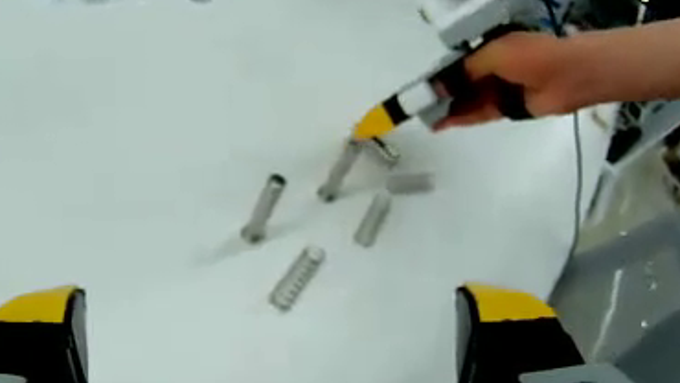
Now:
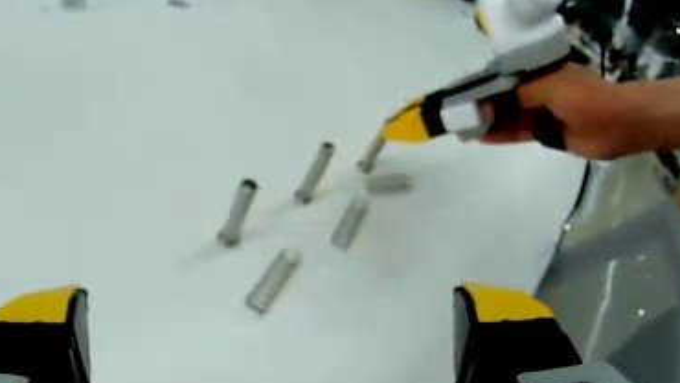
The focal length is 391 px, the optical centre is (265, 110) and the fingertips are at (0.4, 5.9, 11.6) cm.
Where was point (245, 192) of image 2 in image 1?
[272, 187]
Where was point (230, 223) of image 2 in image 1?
[255, 219]
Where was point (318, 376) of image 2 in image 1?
[338, 374]
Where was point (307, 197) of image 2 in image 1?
[331, 194]
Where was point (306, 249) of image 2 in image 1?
[328, 246]
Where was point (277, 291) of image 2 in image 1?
[301, 288]
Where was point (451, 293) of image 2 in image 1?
[453, 293]
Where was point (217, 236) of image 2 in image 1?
[241, 232]
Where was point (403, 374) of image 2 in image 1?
[415, 373]
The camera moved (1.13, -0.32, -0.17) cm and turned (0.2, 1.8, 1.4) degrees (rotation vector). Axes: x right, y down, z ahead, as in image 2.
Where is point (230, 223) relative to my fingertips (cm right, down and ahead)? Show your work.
Match in image 1: (255, 219)
Lens distortion: too large to triangulate
Estimated depth ≈ 25.0 cm
Right of the camera ≈ -2.3 cm
Down from the camera ≈ 7.5 cm
From the fingertips = (right, down, depth) − fingertips = (-2.3, 7.5, 25.0) − (0.4, 5.9, 11.6) = (-2.7, 1.6, 13.4) cm
Between the fingers? no
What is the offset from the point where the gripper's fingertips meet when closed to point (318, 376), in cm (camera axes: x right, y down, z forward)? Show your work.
Match in image 1: (338, 374)
Lens distortion: too large to triangulate
Estimated depth ≈ 19.7 cm
Right of the camera ≈ 3.2 cm
Down from the camera ≈ 16.2 cm
From the fingertips = (right, down, depth) − fingertips = (3.2, 16.2, 19.7) − (0.4, 5.9, 11.6) = (2.8, 10.3, 8.1) cm
Between the fingers? no
